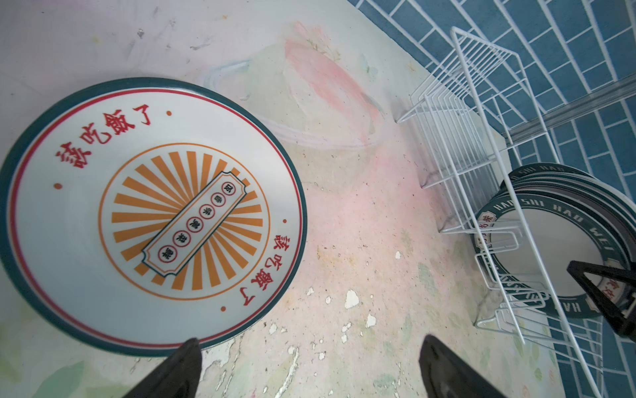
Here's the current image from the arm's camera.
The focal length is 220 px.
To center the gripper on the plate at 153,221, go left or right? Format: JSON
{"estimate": "left"}

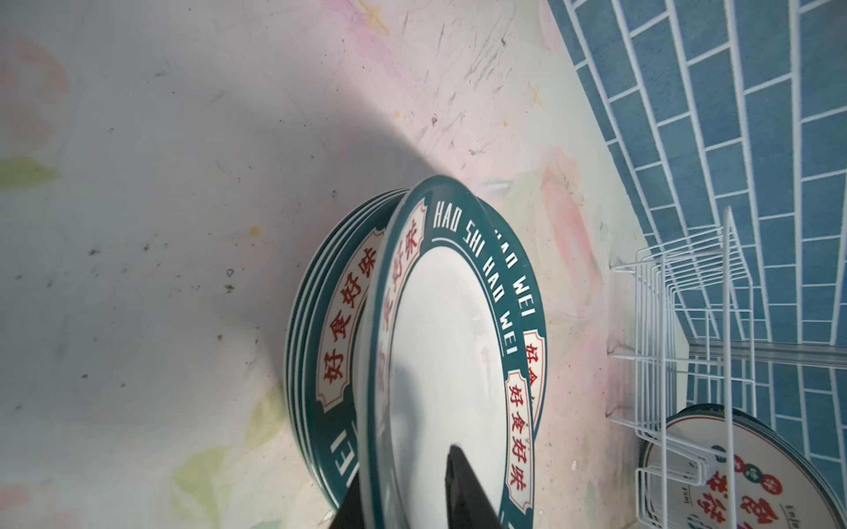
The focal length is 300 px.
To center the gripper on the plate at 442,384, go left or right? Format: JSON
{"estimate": "right"}

